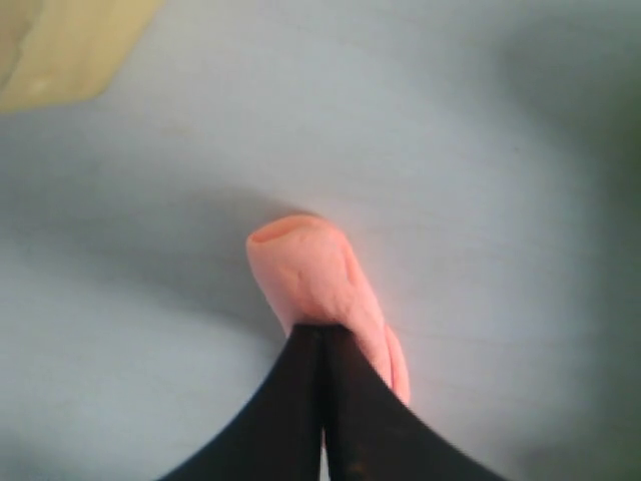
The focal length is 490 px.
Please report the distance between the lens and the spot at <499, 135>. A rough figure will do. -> 0.10 meters
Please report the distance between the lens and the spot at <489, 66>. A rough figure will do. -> 0.09 meters
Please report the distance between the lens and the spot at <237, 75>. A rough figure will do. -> 0.10 meters
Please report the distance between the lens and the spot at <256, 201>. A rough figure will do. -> 0.11 meters
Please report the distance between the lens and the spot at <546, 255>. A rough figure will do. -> 0.11 meters
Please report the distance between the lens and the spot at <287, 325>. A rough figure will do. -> 0.12 meters
